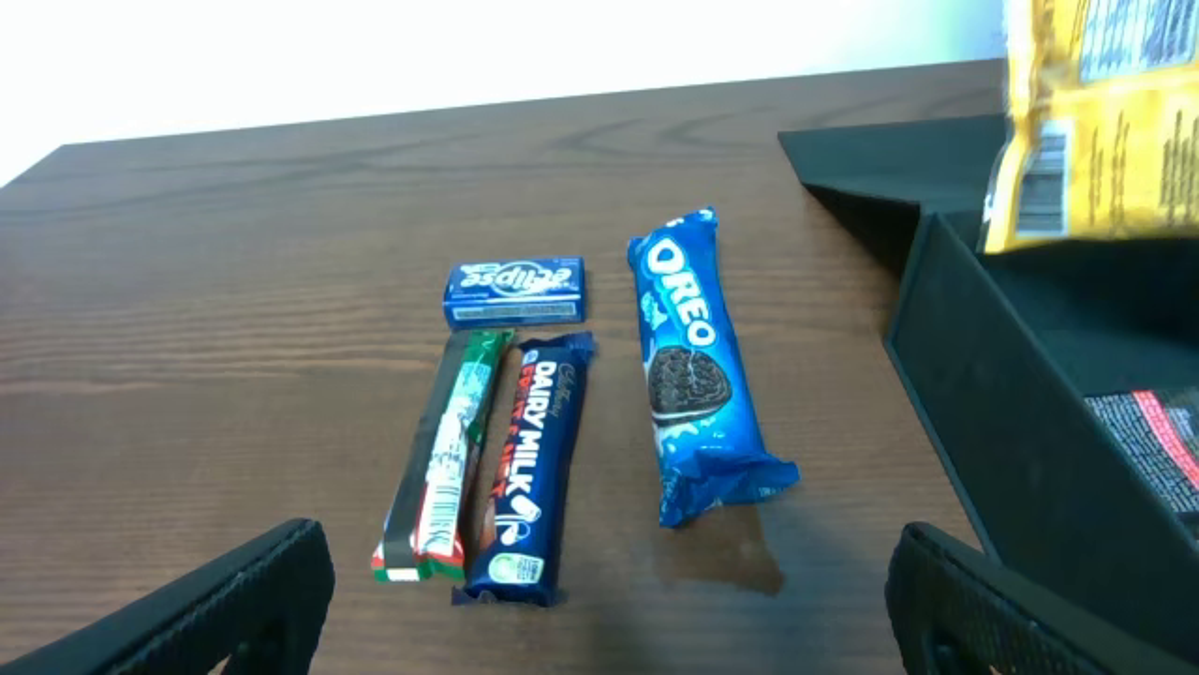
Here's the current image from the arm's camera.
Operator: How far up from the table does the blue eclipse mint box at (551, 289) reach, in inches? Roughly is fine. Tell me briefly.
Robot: I'd say 1 in.
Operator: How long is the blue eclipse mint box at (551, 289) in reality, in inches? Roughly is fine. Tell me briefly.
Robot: 3 in.
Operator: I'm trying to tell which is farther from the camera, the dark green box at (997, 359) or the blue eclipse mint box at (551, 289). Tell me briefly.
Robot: The blue eclipse mint box is more distant.
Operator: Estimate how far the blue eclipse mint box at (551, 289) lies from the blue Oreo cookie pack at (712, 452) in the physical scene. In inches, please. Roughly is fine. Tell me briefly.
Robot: I'd say 6 in.
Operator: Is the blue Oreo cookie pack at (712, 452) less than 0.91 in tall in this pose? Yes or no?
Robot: No.
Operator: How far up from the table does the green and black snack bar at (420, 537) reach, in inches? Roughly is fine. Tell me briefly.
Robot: Its top is 1 in up.
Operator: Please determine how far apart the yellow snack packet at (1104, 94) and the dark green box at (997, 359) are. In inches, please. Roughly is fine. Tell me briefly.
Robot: That's roughly 4 in.
